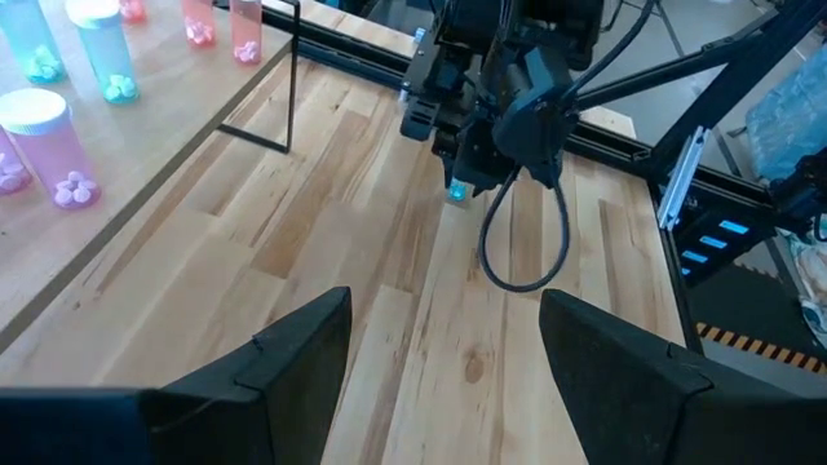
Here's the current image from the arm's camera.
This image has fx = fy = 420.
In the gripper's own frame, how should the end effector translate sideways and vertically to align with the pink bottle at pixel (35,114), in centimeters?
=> Left 18.7 cm, up 4.3 cm.
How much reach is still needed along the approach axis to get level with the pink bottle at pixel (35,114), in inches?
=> 4.0 in.
